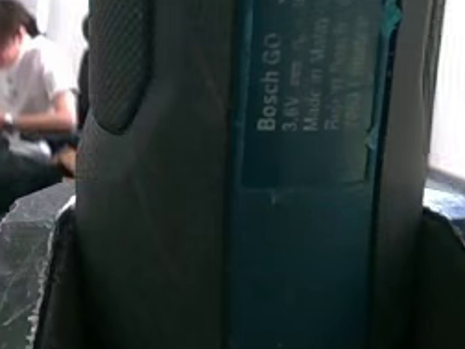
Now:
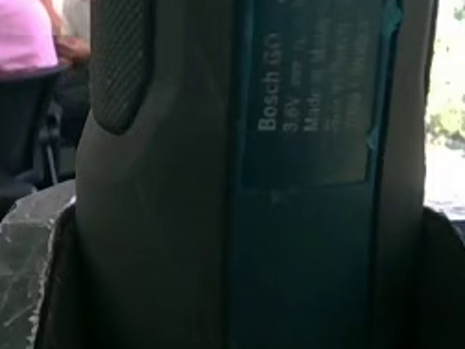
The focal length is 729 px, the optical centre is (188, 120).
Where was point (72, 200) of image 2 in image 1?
on the gripper
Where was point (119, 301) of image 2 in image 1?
on the gripper
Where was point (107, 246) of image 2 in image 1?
on the gripper
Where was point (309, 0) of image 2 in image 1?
on the gripper
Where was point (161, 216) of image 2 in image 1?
on the gripper
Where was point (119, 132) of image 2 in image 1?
on the gripper
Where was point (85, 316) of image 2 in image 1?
on the gripper
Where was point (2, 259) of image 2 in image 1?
on the gripper
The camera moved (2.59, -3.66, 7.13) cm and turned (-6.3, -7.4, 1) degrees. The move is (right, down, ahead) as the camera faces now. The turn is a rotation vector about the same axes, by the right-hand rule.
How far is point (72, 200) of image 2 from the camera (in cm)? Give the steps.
Match in image 1: it moves with the camera, so can't triangulate
Estimated depth ≈ 8.0 cm
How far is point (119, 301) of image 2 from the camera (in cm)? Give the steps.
Match in image 1: it moves with the camera, so can't triangulate
Estimated depth ≈ 7.4 cm
